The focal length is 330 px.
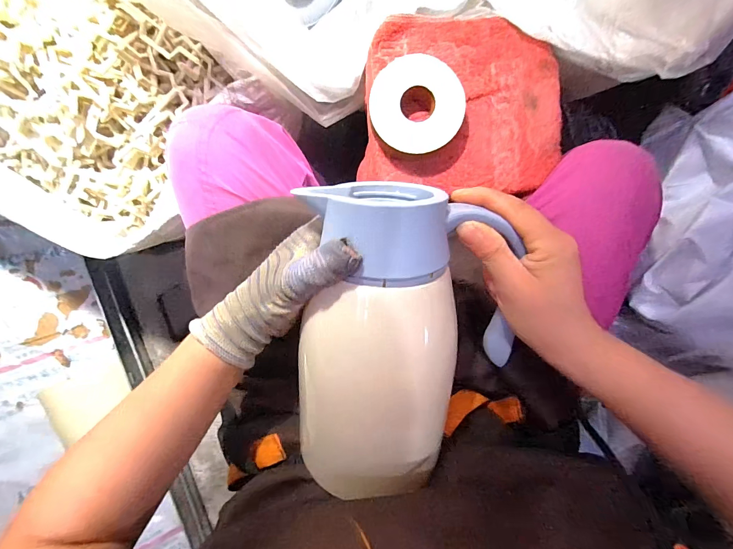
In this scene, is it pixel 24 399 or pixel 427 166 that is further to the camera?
pixel 24 399

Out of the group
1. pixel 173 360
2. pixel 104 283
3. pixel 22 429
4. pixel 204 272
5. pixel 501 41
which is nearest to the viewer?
pixel 173 360

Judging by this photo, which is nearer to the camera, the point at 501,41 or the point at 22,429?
the point at 501,41

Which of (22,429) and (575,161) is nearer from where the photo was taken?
(575,161)

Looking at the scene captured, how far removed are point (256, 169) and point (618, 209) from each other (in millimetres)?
352

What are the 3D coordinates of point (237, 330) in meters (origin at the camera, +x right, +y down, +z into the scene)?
(-0.095, 0.041, 0.243)

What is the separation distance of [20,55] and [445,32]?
0.438 metres

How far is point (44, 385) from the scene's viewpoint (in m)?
0.586

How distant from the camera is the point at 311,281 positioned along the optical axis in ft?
0.679

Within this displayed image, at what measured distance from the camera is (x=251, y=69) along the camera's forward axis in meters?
0.350

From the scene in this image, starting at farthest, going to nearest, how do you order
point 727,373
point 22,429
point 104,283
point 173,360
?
point 22,429 → point 104,283 → point 727,373 → point 173,360

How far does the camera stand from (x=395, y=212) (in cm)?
19.5

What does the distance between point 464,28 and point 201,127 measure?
11.97 inches

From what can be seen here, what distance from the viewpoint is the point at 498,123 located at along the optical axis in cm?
37.7

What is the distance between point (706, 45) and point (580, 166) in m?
0.141

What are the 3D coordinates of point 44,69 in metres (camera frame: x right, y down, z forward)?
(-0.319, -0.203, 0.327)

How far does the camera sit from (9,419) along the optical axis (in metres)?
0.562

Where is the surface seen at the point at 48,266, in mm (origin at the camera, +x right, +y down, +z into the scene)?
(-577, -14, 600)

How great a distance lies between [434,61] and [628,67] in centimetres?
20.8

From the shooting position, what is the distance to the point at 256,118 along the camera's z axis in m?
0.335

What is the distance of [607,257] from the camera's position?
333 millimetres

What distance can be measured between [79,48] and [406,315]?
432 mm

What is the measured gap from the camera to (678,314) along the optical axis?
44.0 cm
